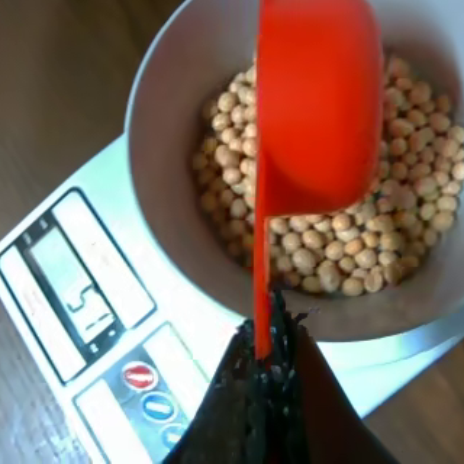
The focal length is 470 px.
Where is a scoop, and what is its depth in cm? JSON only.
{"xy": [318, 63], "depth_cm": 10.6}
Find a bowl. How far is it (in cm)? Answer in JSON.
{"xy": [454, 28], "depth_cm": 14.2}
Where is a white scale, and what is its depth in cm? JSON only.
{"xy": [125, 331], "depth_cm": 19.4}
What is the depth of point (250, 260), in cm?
16.1
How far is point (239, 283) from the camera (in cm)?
14.4
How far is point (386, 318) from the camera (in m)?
0.129
